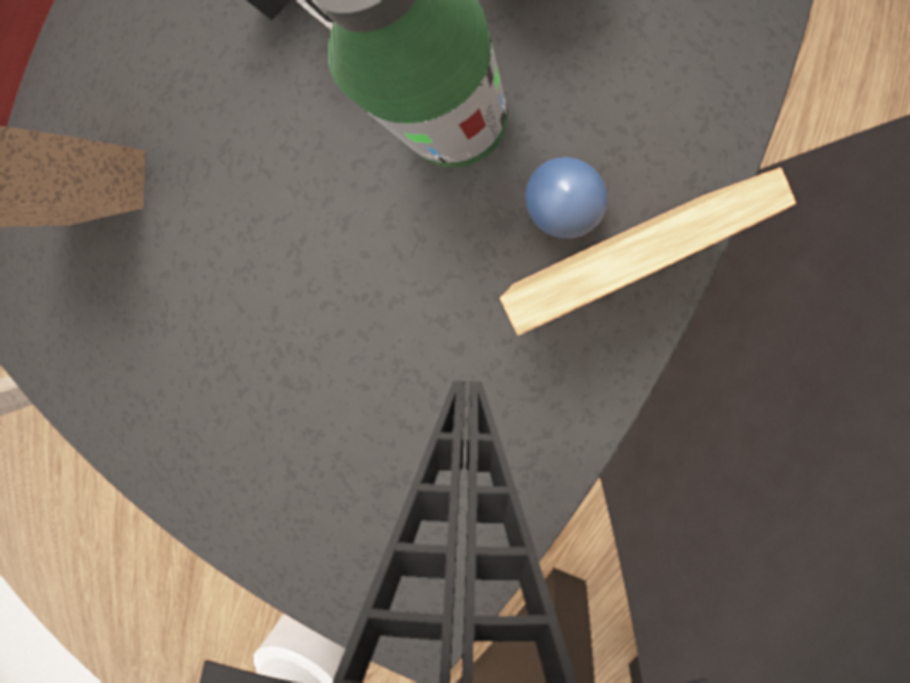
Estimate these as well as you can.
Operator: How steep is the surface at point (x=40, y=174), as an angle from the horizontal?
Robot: 90°
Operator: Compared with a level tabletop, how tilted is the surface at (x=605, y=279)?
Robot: 0°
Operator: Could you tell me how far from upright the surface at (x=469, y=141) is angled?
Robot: 0°
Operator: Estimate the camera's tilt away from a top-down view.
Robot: 14°
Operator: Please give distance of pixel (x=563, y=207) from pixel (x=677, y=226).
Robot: 6.9 cm
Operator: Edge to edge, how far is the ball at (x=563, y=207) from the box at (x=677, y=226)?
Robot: 0.8 cm
